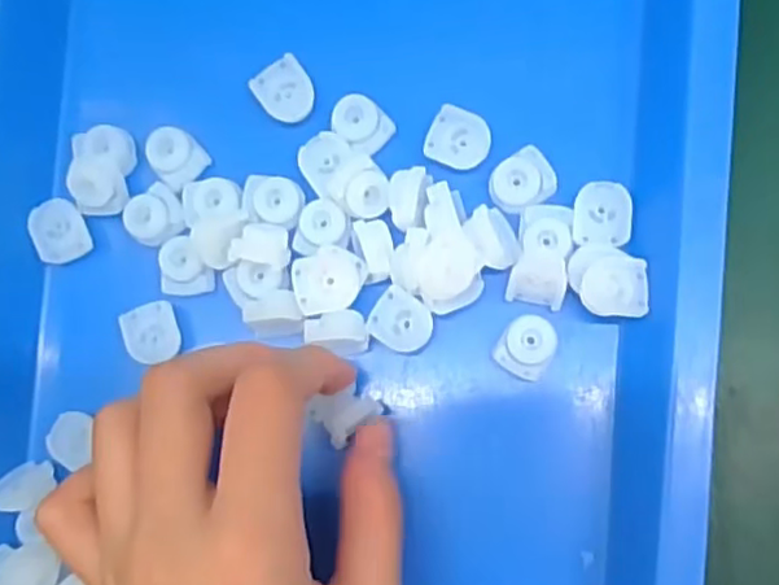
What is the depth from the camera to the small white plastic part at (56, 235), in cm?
25.3
